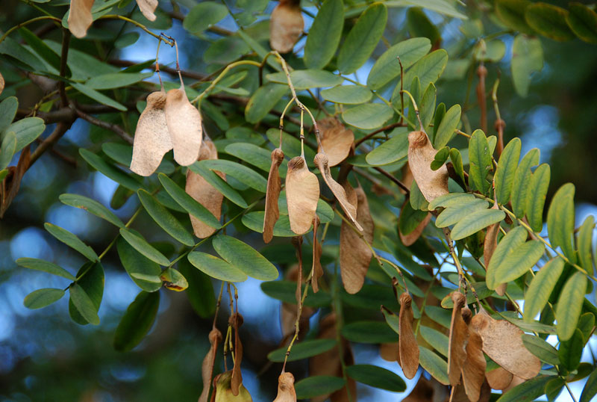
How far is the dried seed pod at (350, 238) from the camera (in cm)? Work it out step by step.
Edge pixels: (360, 186), (352, 294)
Physical size ≈ 6.7 cm
Size in pixels = √((360 − 352)² + (294 − 186)²) = 108 px
Focal length ≈ 2330 px
Depth = focal length × physical size / size in pixels = 2330 × 6.7 / 108 = 144.5 cm
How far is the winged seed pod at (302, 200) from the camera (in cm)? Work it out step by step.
Edge pixels: (302, 156), (302, 235)
Physical size ≈ 4.6 cm
Size in pixels = 235 − 156 = 79 px
Depth = focal length × physical size / size in pixels = 2330 × 4.6 / 79 = 135.7 cm
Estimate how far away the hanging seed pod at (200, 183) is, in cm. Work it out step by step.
Edge pixels: (202, 141), (214, 233)
Physical size ≈ 5.8 cm
Size in pixels = √((214 − 202)² + (233 − 141)²) = 93 px
Depth = focal length × physical size / size in pixels = 2330 × 5.8 / 93 = 145.3 cm
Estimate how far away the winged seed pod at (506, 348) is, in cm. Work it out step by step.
Edge pixels: (472, 318), (539, 371)
Physical size ≈ 5.0 cm
Size in pixels = √((539 − 472)² + (371 − 318)²) = 85 px
Depth = focal length × physical size / size in pixels = 2330 × 5.0 / 85 = 137.1 cm
